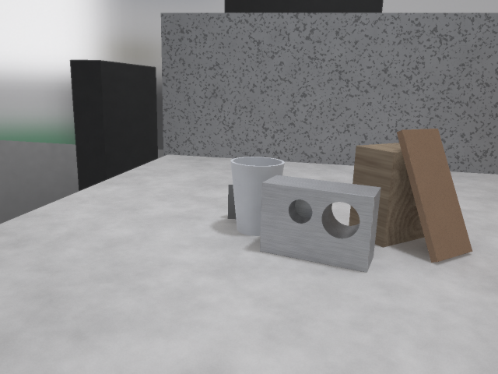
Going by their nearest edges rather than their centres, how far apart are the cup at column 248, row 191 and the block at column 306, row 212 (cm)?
0.6
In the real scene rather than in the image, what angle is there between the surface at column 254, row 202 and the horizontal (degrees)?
83
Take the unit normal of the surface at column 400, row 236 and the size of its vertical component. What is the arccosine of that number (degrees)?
90
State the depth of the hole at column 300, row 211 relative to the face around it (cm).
2.2
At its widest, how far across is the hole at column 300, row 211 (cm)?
2.6
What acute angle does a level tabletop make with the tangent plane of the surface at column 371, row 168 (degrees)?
90
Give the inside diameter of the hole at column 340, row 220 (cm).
3.8
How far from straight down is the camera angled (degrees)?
76
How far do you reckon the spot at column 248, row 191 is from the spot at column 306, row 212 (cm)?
7.6
